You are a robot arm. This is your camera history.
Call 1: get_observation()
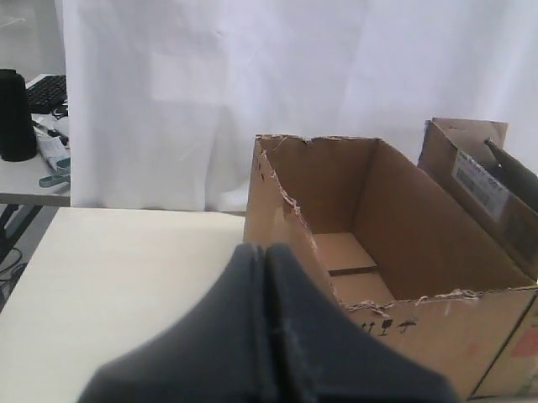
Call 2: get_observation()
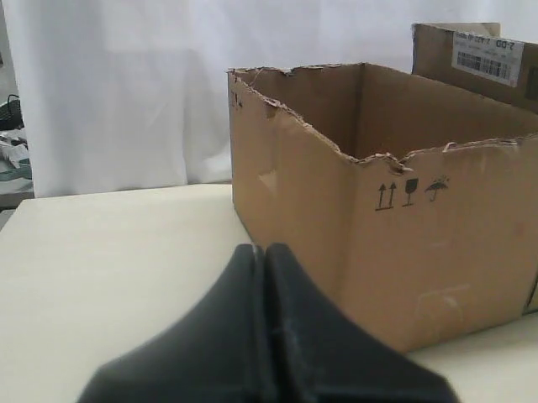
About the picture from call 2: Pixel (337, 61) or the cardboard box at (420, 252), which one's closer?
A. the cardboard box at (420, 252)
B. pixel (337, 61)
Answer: A
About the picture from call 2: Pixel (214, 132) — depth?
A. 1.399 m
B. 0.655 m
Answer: B
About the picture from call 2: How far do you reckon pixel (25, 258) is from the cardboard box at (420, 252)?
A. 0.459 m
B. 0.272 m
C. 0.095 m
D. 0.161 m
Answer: A
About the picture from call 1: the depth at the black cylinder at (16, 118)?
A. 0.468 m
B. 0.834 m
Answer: B
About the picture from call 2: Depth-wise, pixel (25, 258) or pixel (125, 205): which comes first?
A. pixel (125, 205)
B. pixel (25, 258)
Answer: B
